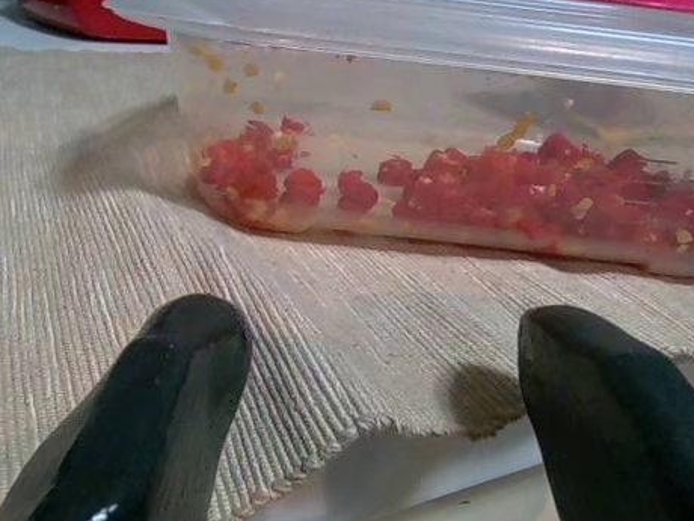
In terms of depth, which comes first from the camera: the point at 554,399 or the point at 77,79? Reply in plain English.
the point at 554,399
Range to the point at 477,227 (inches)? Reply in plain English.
That's 6.3 inches.
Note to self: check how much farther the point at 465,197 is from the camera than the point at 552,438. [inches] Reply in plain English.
That's about 2.5 inches.
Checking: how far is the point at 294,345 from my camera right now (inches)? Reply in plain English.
The camera is 4.4 inches from the point at 294,345.
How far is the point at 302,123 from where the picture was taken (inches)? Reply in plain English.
The camera is 5.9 inches from the point at 302,123.
